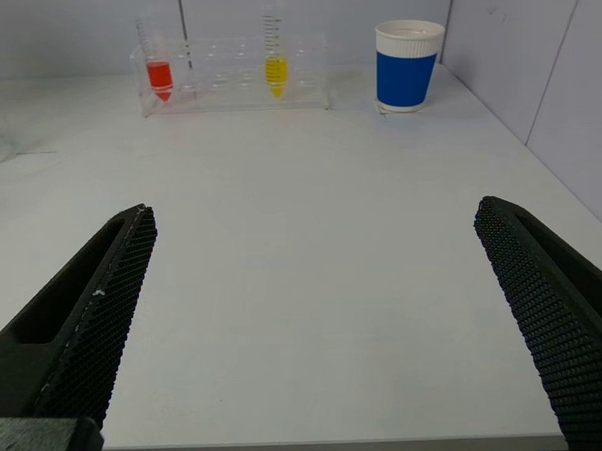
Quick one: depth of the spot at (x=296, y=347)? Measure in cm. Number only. 25.4
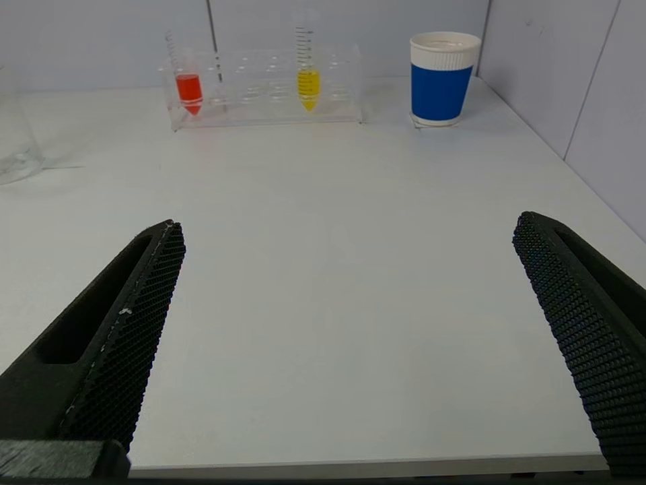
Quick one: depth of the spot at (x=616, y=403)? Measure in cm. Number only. 8.1
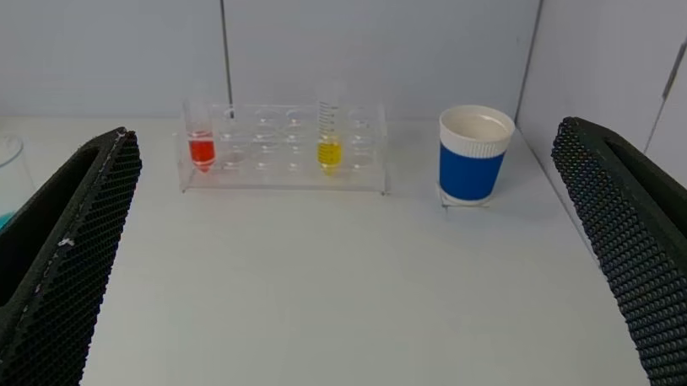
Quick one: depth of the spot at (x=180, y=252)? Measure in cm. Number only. 54.0
